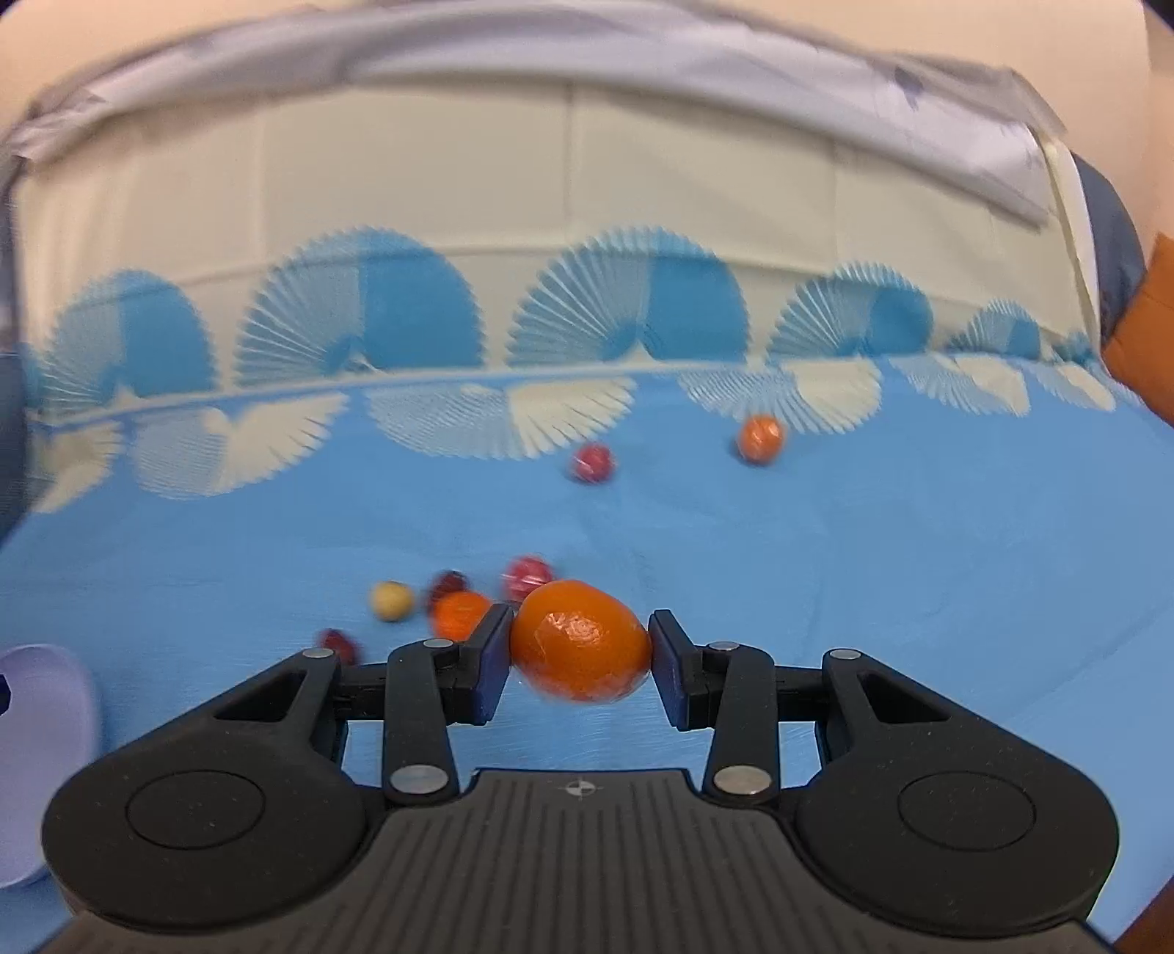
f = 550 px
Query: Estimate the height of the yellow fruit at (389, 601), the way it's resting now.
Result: 1.7 centimeters.
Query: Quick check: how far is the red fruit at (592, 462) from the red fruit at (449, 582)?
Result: 15.3 centimeters.
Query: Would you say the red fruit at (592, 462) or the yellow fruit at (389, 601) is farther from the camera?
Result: The red fruit.
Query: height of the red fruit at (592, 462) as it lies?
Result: 2.0 centimeters.
